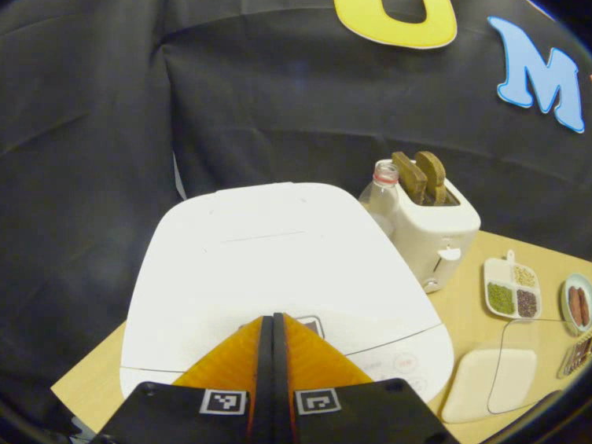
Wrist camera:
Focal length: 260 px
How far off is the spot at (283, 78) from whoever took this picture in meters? ~0.554 meters
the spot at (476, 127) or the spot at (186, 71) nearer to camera the spot at (476, 127)
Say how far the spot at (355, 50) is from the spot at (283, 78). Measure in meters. ~0.209 meters
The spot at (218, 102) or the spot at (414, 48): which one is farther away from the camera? the spot at (218, 102)
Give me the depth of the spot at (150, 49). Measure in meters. ~0.492 meters
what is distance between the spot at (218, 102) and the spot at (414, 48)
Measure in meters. ~0.573 meters
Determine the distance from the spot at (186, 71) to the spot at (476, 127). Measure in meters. ~0.830 meters
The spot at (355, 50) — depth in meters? ~0.455 meters
